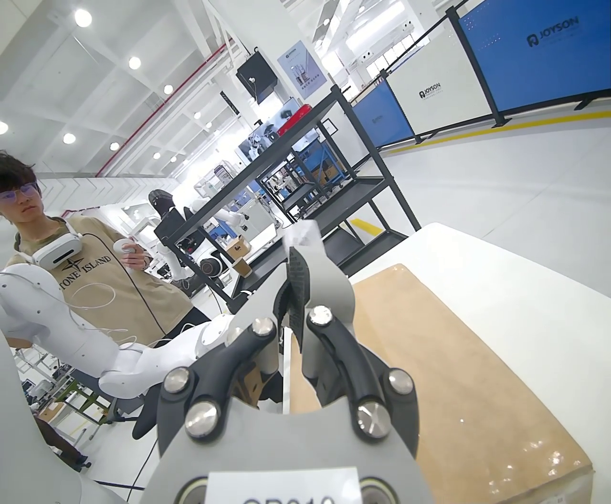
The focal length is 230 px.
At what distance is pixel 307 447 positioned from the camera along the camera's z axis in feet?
0.209

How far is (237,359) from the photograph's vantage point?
81 millimetres

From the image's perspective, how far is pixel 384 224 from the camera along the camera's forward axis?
1138 millimetres

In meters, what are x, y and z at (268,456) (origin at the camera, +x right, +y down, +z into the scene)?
(-0.009, 0.056, 0.062)

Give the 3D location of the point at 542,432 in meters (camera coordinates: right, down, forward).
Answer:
(0.172, 0.126, 0.147)

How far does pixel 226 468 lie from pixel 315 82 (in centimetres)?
405.3

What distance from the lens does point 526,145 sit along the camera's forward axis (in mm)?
1514

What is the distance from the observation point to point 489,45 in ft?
5.024

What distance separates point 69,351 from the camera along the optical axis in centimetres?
45.2

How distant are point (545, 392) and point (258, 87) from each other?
4143mm

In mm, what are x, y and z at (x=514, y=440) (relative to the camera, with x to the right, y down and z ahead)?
(157, 136, 155)

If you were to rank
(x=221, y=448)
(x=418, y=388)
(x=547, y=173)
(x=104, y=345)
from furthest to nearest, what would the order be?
1. (x=547, y=173)
2. (x=104, y=345)
3. (x=418, y=388)
4. (x=221, y=448)

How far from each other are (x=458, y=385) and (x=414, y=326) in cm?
8.2

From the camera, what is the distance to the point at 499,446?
0.520 ft

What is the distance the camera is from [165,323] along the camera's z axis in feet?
2.861

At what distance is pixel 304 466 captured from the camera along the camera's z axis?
0.061 meters

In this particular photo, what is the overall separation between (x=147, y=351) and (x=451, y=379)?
598 mm

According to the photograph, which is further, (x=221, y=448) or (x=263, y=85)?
(x=263, y=85)

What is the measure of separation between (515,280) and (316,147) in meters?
3.031

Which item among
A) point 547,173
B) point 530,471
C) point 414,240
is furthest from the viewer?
point 547,173

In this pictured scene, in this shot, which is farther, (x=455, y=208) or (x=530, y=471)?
(x=455, y=208)

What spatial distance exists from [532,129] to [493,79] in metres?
0.510
